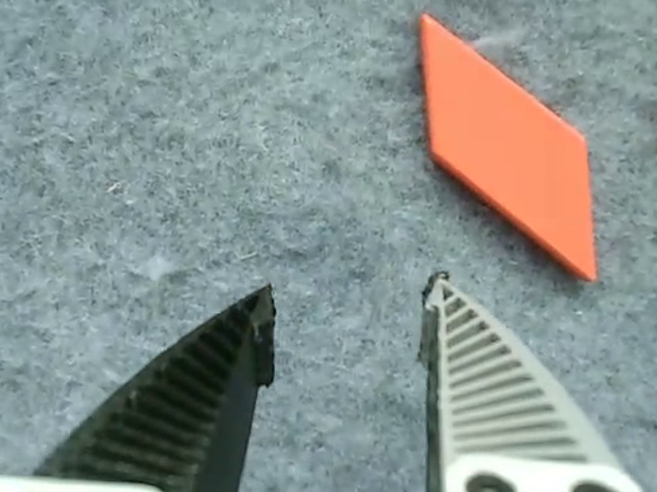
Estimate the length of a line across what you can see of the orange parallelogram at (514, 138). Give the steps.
Real size: about 2.6 cm
Edge pixels: (472, 191), (543, 103)
Apparent size = sqrt((543 - 472)^2 + (191 - 103)^2) = 113 px
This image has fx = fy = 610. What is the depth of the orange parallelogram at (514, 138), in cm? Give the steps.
Distance from the camera = focal length * real size / apparent size = 610 * 2.6 / 113 = 14.0 cm
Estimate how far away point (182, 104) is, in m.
0.162
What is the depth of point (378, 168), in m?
0.155
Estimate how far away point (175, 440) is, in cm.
8.7
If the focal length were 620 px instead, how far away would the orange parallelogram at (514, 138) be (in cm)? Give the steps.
Distance from the camera = focal length * real size / apparent size = 620 * 2.6 / 113 = 14.3 cm
